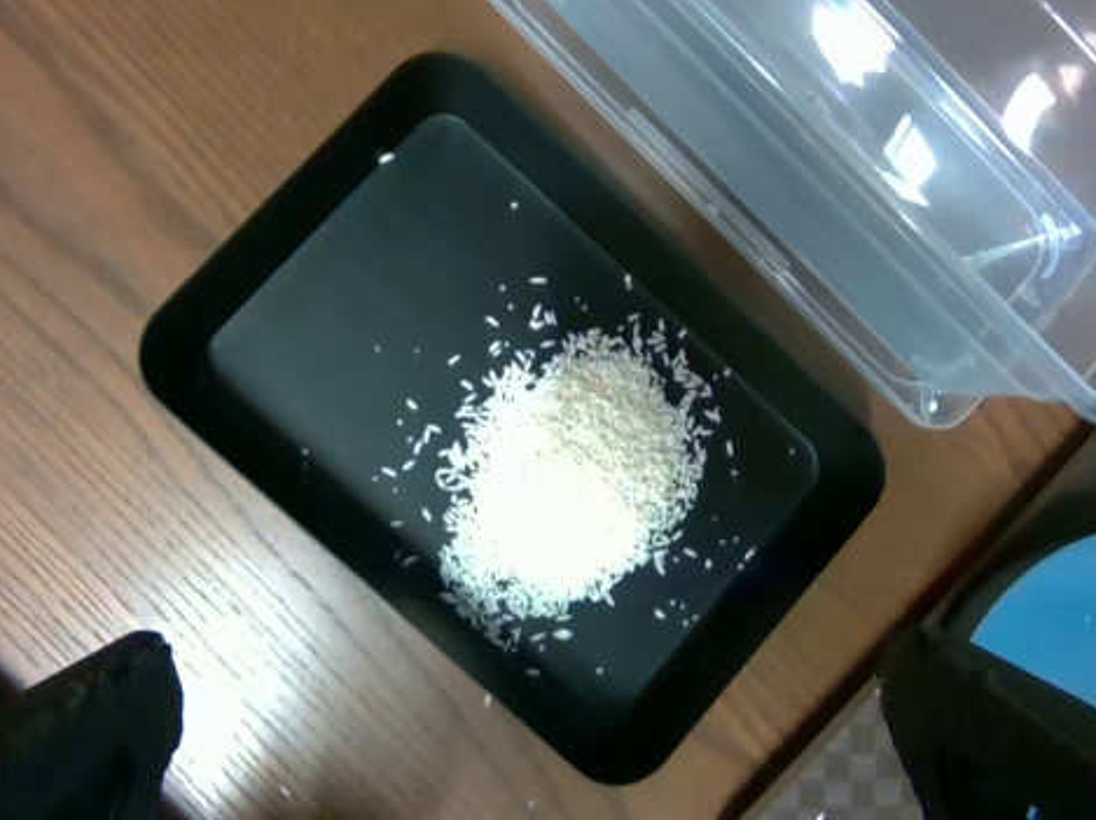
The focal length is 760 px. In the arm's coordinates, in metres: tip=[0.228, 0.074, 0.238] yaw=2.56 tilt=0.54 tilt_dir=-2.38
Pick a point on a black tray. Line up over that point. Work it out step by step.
Black tray: pixel (440, 209)
Spot straight below the gripper: (451, 512)
Error right in the image ≈ -0.007 m
Error up in the image ≈ 0.138 m
Image right, in the arm's axes = (cos(yaw), sin(yaw)) = (cos(2.56), sin(2.56)) = (-0.836, 0.549)
Image up, in the arm's axes = (-sin(yaw), cos(yaw)) = (-0.549, -0.836)
Move = error right * image right + error up * image up = -0.007 * (-0.836, 0.549) + 0.138 * (-0.549, -0.836) = (-0.070, -0.119) m
Target = tip + move = (0.228, 0.074) + (-0.070, -0.119) = (0.158, -0.045) m
Distance to move = sqrt((-0.070)^2 + (-0.119)^2) = 0.138 m
Lined up before moving (within 0.02 m)? 0.138 >= 0.02, so no
